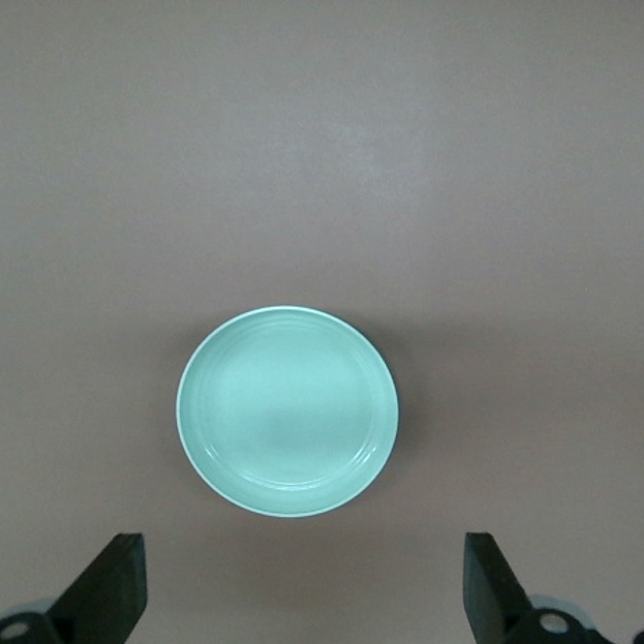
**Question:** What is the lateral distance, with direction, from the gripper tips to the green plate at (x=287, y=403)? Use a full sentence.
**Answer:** To line the gripper up with the green plate, it needs to move 3.8 centimeters left.

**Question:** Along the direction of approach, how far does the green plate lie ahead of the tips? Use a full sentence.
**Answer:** For the fingertips to be even with the green plate, the arm must advance 33.2 centimeters.

